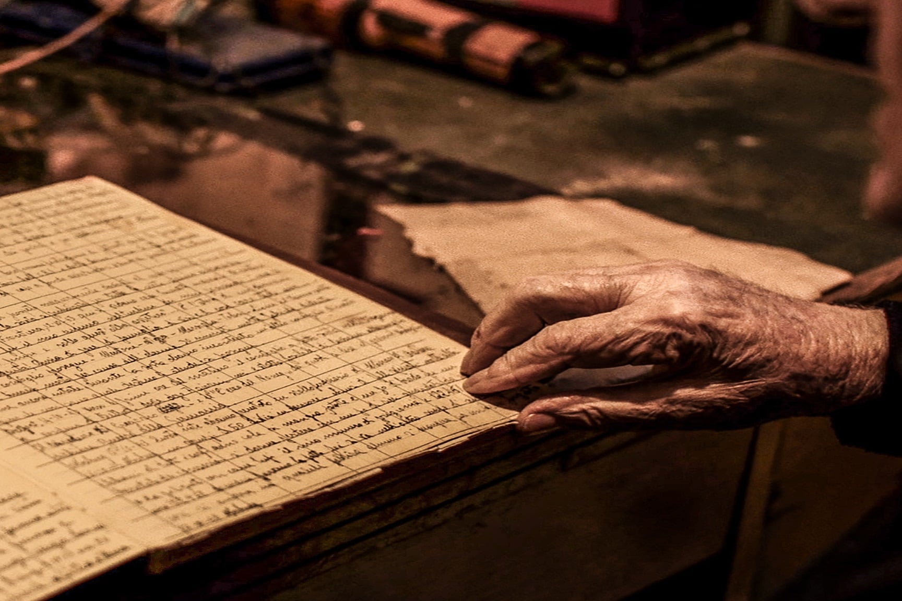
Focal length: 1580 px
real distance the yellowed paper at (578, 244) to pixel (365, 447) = 255 mm.
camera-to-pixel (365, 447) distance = 587 mm.
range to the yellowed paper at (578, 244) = 803 mm.
